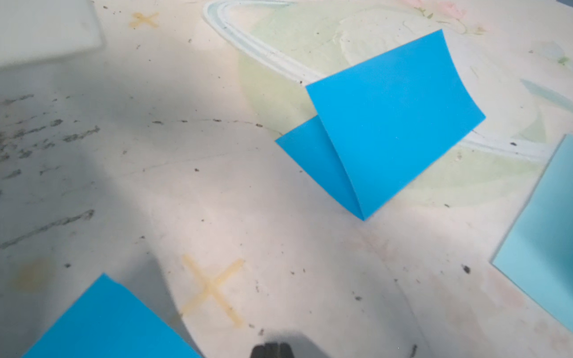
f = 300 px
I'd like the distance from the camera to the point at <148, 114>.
Approx. 153 millimeters.
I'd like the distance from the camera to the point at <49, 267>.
Approx. 103 millimeters.
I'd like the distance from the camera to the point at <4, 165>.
Approx. 122 millimeters.
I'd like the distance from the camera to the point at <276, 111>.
Approx. 170 millimeters.
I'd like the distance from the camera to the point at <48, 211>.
Approx. 114 millimeters.
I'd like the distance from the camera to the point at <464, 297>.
Approx. 125 millimeters.
